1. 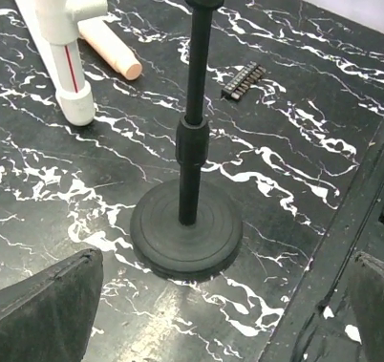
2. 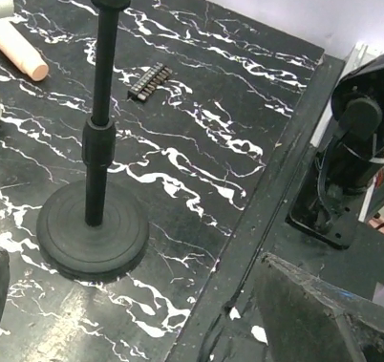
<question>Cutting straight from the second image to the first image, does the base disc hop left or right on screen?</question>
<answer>right</answer>
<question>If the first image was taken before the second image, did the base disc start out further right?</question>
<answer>yes</answer>
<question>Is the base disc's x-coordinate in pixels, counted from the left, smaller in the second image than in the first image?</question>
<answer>yes</answer>
